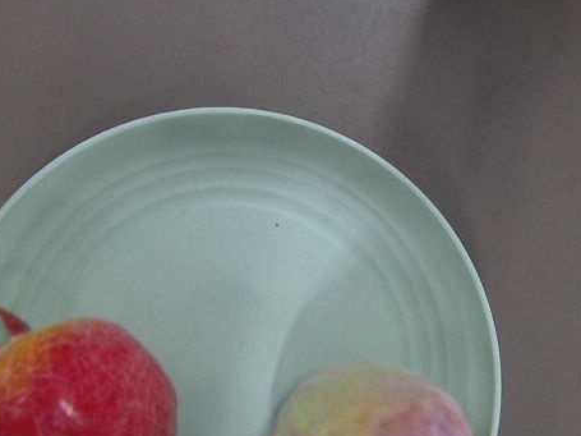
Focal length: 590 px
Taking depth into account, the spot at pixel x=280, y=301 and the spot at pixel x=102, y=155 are 9.9 centimetres apart.
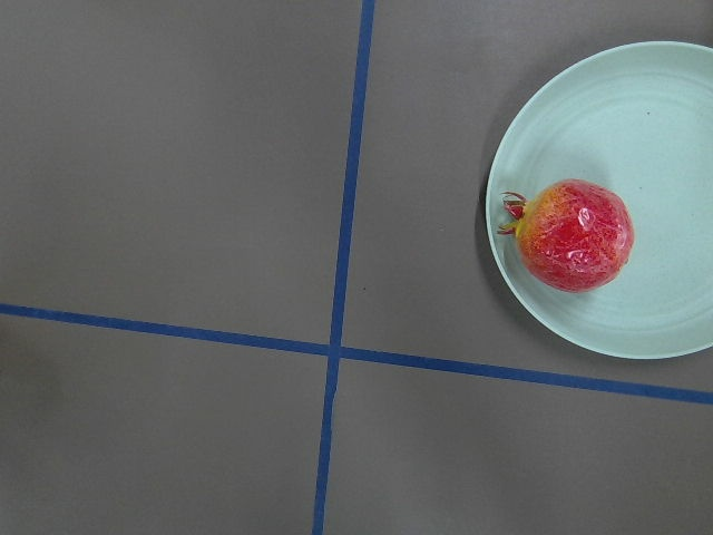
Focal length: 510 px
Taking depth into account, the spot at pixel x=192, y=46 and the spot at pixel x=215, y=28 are 2.5 centimetres apart.
